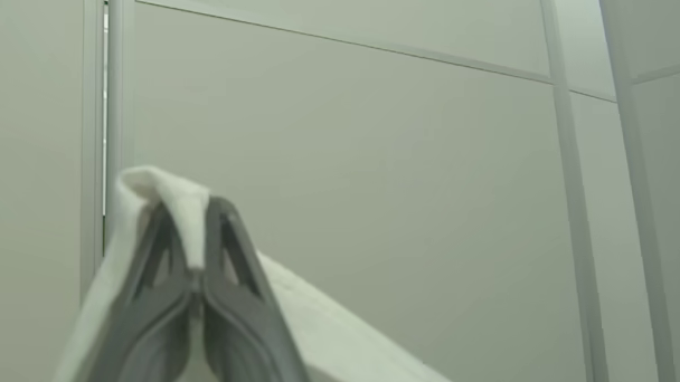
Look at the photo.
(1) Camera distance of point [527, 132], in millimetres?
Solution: 1237 millimetres
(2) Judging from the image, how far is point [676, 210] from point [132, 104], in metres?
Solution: 0.910 metres
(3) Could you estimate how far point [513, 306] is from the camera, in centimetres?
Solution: 114.5 centimetres
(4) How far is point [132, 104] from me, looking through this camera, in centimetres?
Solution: 71.1 centimetres
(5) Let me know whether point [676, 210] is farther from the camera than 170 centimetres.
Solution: nope
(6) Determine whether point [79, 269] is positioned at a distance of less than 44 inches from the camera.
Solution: yep
